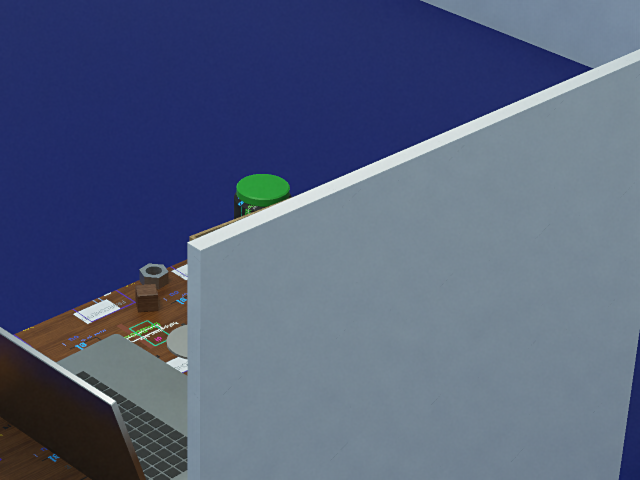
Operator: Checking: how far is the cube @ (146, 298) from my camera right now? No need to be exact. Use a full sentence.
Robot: The z-distance from the camera to the cube @ (146, 298) is 9 feet.
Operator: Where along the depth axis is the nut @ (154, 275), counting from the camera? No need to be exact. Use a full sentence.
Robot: From where the picture was taken, the nut @ (154, 275) is about 9 feet away.
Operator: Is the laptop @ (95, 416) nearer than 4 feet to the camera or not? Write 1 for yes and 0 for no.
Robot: 0
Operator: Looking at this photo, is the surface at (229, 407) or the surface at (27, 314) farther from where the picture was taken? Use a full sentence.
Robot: Checking the surface at (229, 407) against the surface at (27, 314), the farther from the camera turns out to be the surface at (27, 314).
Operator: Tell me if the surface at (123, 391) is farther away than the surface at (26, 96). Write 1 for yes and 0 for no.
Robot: 0
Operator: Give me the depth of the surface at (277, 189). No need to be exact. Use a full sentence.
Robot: The surface at (277, 189) lies at roughly 9 feet from the camera.
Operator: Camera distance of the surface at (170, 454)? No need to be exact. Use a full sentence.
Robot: The camera sees the surface at (170, 454) at a depth of 8 feet.
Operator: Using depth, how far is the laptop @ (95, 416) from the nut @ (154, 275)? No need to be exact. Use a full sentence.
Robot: The segment joining the laptop @ (95, 416) and the nut @ (154, 275) has a length of 2 feet.
